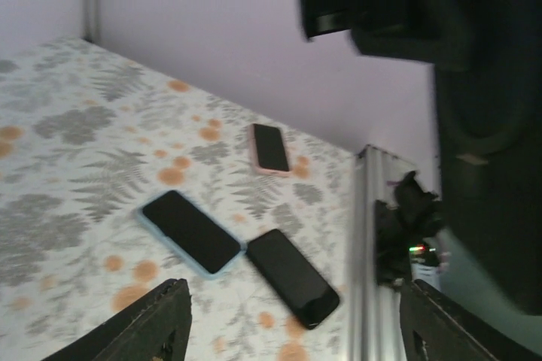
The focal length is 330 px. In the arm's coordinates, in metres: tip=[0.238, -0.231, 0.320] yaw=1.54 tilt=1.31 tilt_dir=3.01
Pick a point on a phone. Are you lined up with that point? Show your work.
Phone: pixel (303, 289)
Going straight down, the gripper lands: below the picture
Gap right in the picture ≈ 0.119 m
Gap up in the picture ≈ 0.198 m
Picture right, in the arm's axes = (cos(yaw), sin(yaw)) = (cos(1.54), sin(1.54)) = (0.031, 1.000)
Picture up, in the arm's axes = (-sin(yaw), cos(yaw)) = (-1.000, 0.031)
Move = gap right * picture right + gap up * picture up = 0.119 * (0.031, 1.000) + 0.198 * (-1.000, 0.031) = (-0.194, 0.125) m
New position = tip + move = (0.238, -0.231) + (-0.194, 0.125) = (0.044, -0.106) m
Distance to move = sqrt((-0.194)^2 + 0.125^2) = 0.231 m
Lined up (within 0.02 m)? 0.231 >= 0.02, so no
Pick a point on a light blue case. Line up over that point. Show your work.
Light blue case: pixel (146, 222)
Going straight down, the gripper lands: below the picture
Gap right in the picture ≈ -0.113 m
Gap up in the picture ≈ 0.251 m
Picture right, in the arm's axes = (cos(yaw), sin(yaw)) = (cos(1.54), sin(1.54)) = (0.031, 1.000)
Picture up, in the arm's axes = (-sin(yaw), cos(yaw)) = (-1.000, 0.031)
Move = gap right * picture right + gap up * picture up = -0.113 * (0.031, 1.000) + 0.251 * (-1.000, 0.031) = (-0.255, -0.105) m
New position = tip + move = (0.238, -0.231) + (-0.255, -0.105) = (-0.017, -0.336) m
Distance to move = sqrt((-0.255)^2 + (-0.105)^2) = 0.276 m
Lined up before moving (within 0.02 m)? 0.276 >= 0.02, so no
